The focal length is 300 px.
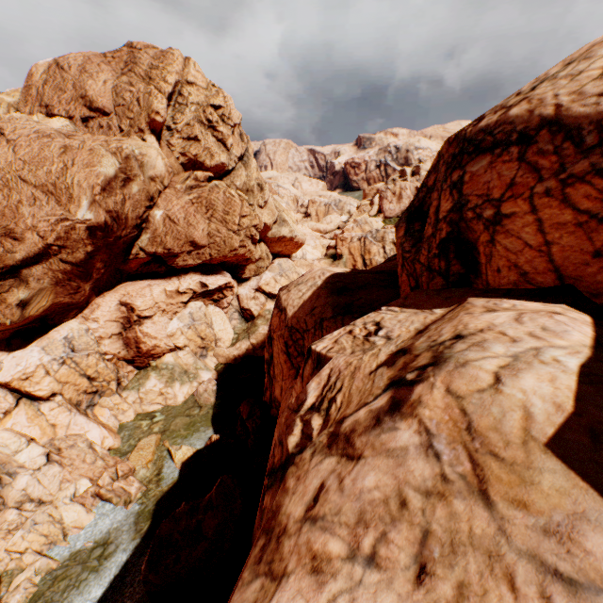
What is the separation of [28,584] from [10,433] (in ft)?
29.1

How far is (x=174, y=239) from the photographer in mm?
31562

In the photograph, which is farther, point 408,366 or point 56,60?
point 56,60

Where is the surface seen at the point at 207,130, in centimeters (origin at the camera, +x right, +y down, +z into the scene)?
(-1067, -1946, 3431)

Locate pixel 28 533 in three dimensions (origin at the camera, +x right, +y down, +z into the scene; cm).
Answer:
(-1631, 1389, 1803)

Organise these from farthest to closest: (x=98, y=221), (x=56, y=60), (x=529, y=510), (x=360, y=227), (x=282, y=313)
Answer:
(x=360, y=227), (x=56, y=60), (x=98, y=221), (x=282, y=313), (x=529, y=510)

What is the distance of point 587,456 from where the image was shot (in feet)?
11.5

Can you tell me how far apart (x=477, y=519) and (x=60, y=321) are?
3337cm

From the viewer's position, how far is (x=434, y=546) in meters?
3.56

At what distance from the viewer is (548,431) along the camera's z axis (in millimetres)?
3900

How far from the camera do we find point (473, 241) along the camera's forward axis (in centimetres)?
948

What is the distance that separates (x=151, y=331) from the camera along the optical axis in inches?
1201

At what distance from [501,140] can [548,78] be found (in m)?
2.19

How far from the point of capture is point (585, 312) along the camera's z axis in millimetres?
6668

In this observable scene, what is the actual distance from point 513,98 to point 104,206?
2702cm

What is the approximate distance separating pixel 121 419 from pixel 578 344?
112 ft

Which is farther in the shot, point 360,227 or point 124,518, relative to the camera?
point 360,227

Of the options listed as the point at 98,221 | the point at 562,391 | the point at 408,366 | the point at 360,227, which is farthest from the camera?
the point at 360,227

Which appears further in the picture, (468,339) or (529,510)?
(468,339)

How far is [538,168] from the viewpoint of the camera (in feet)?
25.0

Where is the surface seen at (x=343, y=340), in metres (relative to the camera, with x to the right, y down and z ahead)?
(1.32, 1.24, 9.52)

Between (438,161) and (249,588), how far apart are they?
612 inches

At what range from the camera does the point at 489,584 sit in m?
3.12
